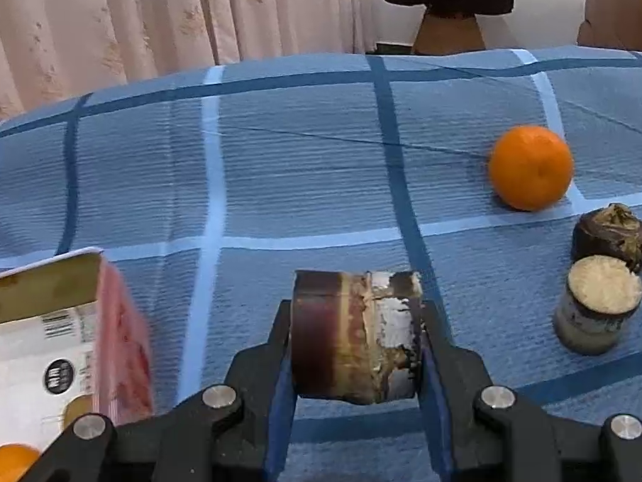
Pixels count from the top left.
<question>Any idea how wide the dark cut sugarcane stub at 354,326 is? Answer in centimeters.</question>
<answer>2.9cm</answer>
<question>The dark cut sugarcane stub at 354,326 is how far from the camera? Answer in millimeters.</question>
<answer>94mm</answer>
